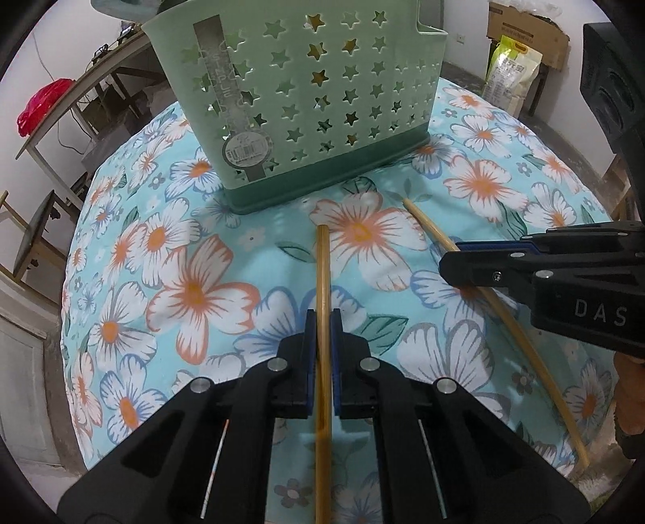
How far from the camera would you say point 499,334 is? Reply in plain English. Point 499,334 lies at roughly 10.3 cm from the camera.
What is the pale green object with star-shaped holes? It is a plastic basket.
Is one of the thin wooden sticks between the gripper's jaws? Yes, it is.
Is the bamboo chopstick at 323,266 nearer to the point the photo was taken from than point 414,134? yes
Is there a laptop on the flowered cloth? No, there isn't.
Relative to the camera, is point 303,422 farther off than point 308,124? no
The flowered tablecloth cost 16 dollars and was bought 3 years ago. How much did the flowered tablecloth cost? The flowered tablecloth cost 16 dollars.
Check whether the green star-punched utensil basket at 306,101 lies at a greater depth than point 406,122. no
